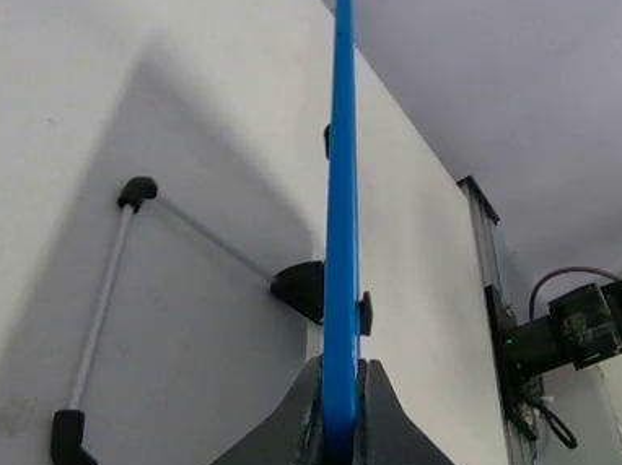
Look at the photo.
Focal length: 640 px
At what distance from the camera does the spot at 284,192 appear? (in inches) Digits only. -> 18.1
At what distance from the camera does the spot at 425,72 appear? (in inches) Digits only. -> 33.4
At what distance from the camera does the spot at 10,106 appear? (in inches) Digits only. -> 11.5
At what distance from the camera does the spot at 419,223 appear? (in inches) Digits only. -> 26.7
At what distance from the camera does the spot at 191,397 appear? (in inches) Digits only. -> 11.6
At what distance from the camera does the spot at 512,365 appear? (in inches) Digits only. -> 27.1
